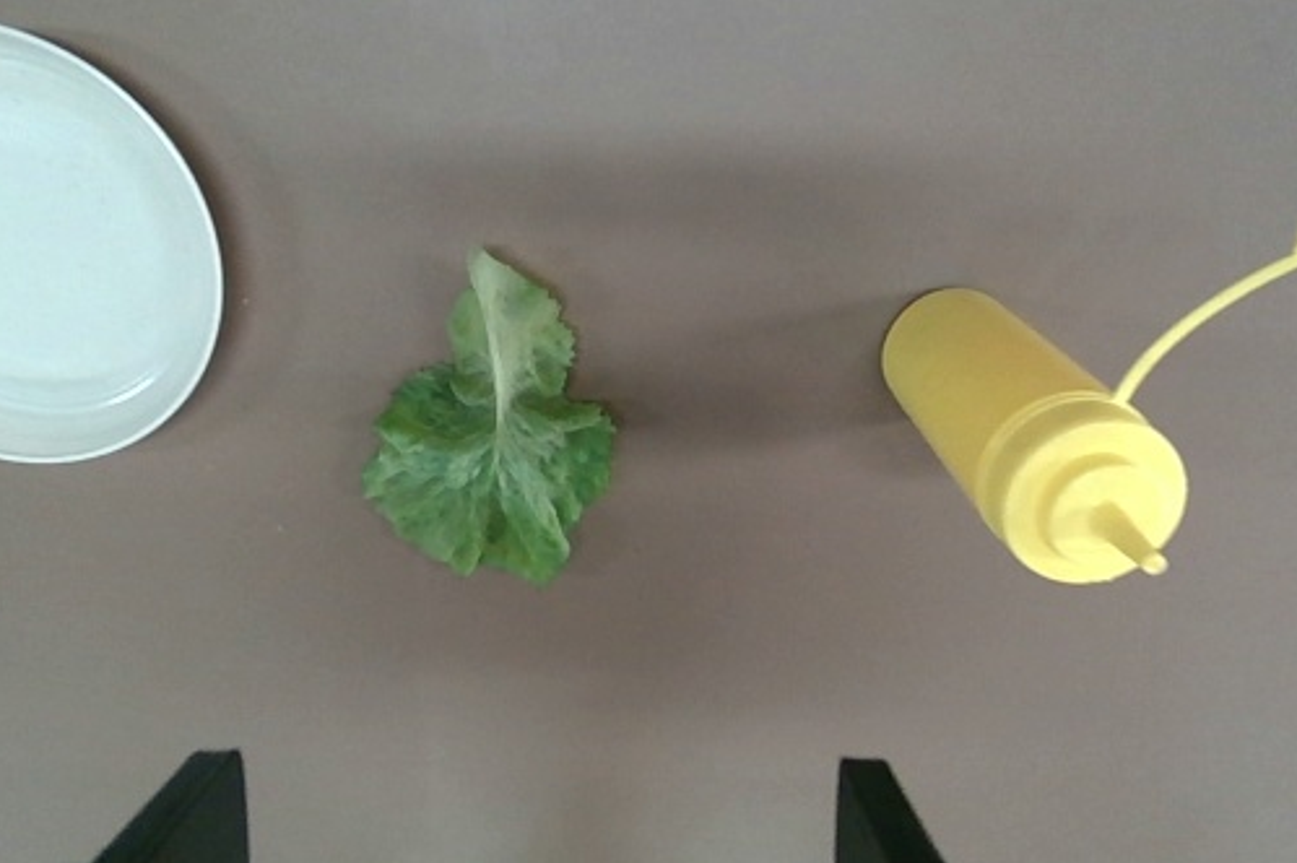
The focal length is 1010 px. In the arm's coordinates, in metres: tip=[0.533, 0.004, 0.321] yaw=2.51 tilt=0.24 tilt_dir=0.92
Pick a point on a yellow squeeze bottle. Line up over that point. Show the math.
Yellow squeeze bottle: at (1069, 476)
Going straight down, the gripper lands at: (589, 296)
Error right in the picture ~ 0.157 m
Error up in the picture ~ -0.020 m
Picture right, in the arm's axes = (cos(yaw), sin(yaw)) = (cos(2.51), sin(2.51)) = (-0.807, 0.590)
Picture up, in the arm's axes = (-sin(yaw), cos(yaw)) = (-0.590, -0.807)
Move = error right * picture right + error up * picture up = 0.157 * (-0.807, 0.590) + (-0.020) * (-0.590, -0.807) = (-0.115, 0.109) m
Goal = tip + move = (0.533, 0.004) + (-0.115, 0.109) = (0.418, 0.113) m
Length of the move = sqrt((-0.115)**2 + 0.109**2) = 0.158 m
Lined up before the move (within 0.02 m)? 0.158 >= 0.02, so no
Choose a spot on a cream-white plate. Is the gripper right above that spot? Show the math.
Cream-white plate: at (1, 263)
Going straight down, the gripper lands at: (589, 296)
Error right in the picture ~ -0.273 m
Error up in the picture ~ 0.021 m
Picture right, in the arm's axes = (cos(yaw), sin(yaw)) = (cos(2.51), sin(2.51)) = (-0.807, 0.590)
Picture up, in the arm's axes = (-sin(yaw), cos(yaw)) = (-0.590, -0.807)
Move = error right * picture right + error up * picture up = -0.273 * (-0.807, 0.590) + 0.021 * (-0.590, -0.807) = (0.208, -0.178) m
Goal = tip + move = (0.533, 0.004) + (0.208, -0.178) = (0.741, -0.174) m
Length of the move = sqrt(0.208**2 + (-0.178)**2) = 0.274 m
Lined up (within 0.02 m)? 0.274 >= 0.02, so no
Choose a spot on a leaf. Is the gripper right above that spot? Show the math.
Leaf: at (492, 463)
Going straight down, the gripper lands at: (589, 296)
Error right in the picture ~ -0.048 m
Error up in the picture ~ -0.077 m
Picture right, in the arm's axes = (cos(yaw), sin(yaw)) = (cos(2.51), sin(2.51)) = (-0.807, 0.590)
Picture up, in the arm's axes = (-sin(yaw), cos(yaw)) = (-0.590, -0.807)
Move = error right * picture right + error up * picture up = -0.048 * (-0.807, 0.590) + (-0.077) * (-0.590, -0.807) = (0.084, 0.034) m
Goal = tip + move = (0.533, 0.004) + (0.084, 0.034) = (0.617, 0.038) m
Length of the move = sqrt(0.084**2 + 0.034**2) = 0.091 m
Lined up (within 0.02 m)? 0.091 >= 0.02, so no
